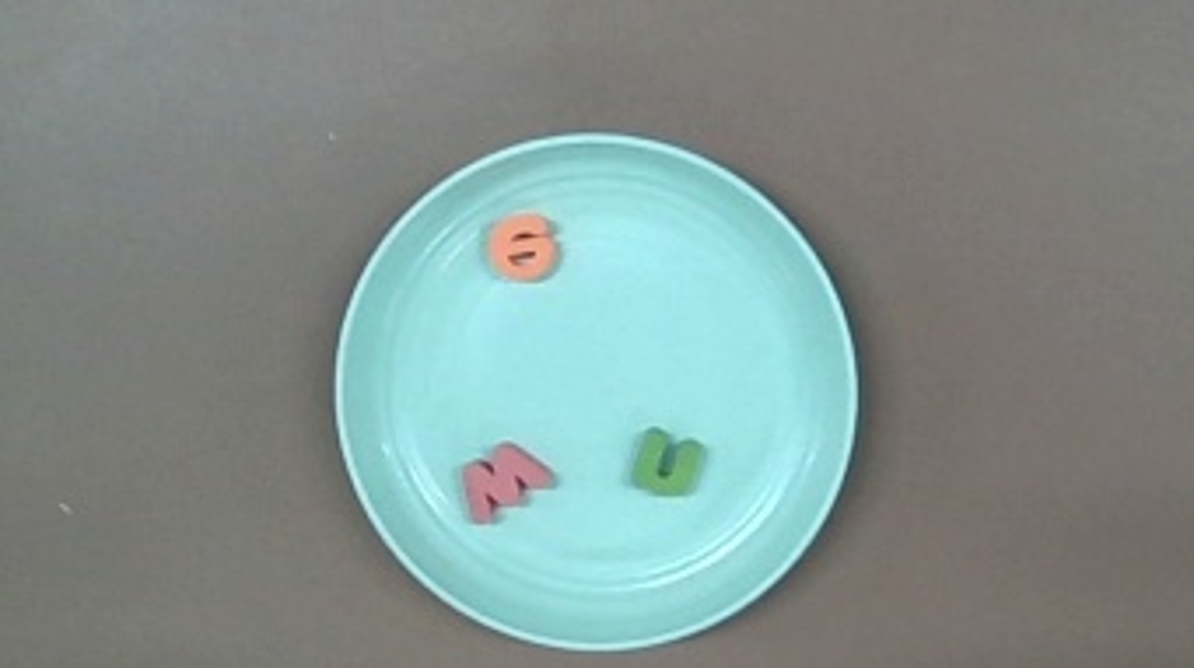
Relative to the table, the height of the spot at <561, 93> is 0.0 centimeters.
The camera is 53.3 centimeters above the table.
